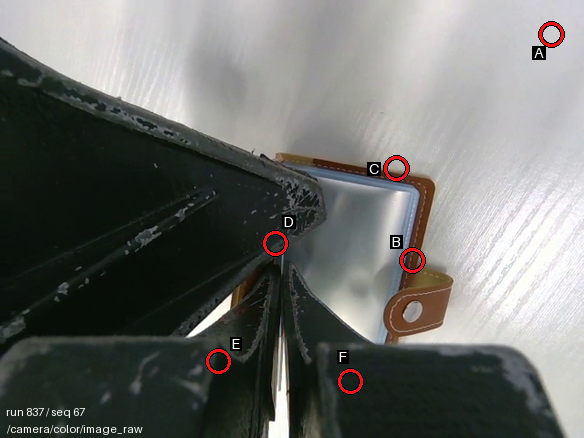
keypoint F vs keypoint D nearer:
keypoint F
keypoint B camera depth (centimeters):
16.5
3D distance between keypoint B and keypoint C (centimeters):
4.3
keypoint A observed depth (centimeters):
13.6
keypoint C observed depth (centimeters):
16.5
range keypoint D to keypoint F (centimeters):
6.8
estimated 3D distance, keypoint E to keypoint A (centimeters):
17.1
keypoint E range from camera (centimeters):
3.2
